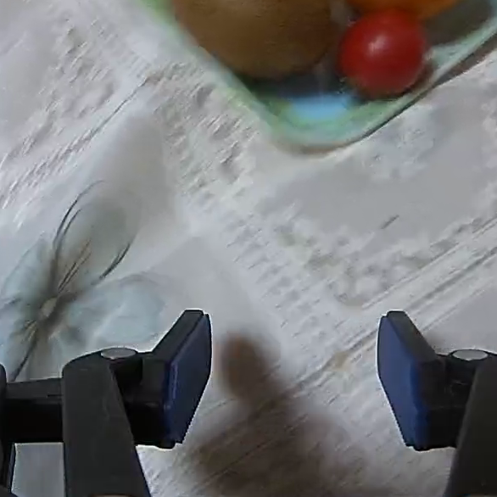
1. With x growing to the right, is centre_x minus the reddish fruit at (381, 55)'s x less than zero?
Yes
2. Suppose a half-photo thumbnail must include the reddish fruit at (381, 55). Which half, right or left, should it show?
Right
